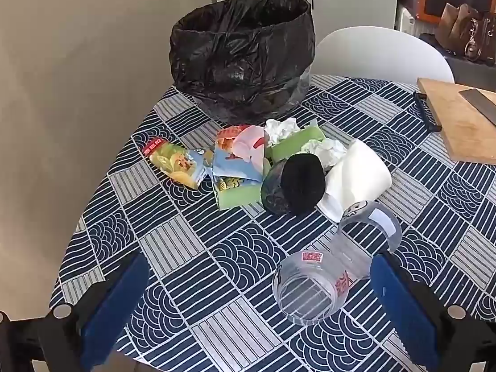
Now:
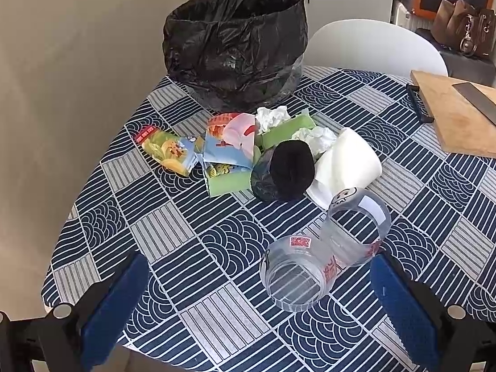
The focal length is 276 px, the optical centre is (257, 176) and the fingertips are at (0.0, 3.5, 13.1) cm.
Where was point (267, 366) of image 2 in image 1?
out of view
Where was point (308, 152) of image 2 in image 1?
[318, 165]
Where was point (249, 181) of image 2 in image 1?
[259, 194]
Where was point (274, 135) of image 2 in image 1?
[284, 148]
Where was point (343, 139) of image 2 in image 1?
[353, 152]
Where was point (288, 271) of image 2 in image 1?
[299, 285]
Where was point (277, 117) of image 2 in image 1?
[287, 129]
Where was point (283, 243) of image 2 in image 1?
[295, 257]
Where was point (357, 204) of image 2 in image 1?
[368, 216]
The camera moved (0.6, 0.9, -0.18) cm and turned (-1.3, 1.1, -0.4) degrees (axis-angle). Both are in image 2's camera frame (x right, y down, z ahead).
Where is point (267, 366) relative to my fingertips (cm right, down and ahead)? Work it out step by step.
In image 1: out of view, so can't triangulate
Depth by eye ~ 23.3 cm
Right of the camera ~ 1.0 cm
Down from the camera ~ 19.5 cm
Offset = (right, down, depth) - fingertips = (1.0, 19.5, 23.3) - (0.0, 3.5, 13.1) = (1.0, 16.0, 10.2) cm
Between the fingers? no
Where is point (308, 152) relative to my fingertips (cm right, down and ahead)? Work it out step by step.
In image 1: (318, 165)
Lens distortion: small
Without the rotation = (318, 165) rotated by (1.3, -1.1, 0.4) degrees = (313, 159)
Disparity in y = 159 - 152 = 7 px, too small to triangulate
Depth by eye ~ 32.1 cm
Right of the camera = (x - centre x) * depth / focal length = (308 - 257) * 32.1 / 276 = 5.9 cm
Down from the camera = (y - centre y) * depth / focal length = (152 - 176) * 32.1 / 276 = -2.8 cm
Offset = (right, down, depth) - fingertips = (5.9, -2.8, 32.1) - (0.0, 3.5, 13.1) = (5.9, -6.3, 19.0) cm
Between the fingers? no
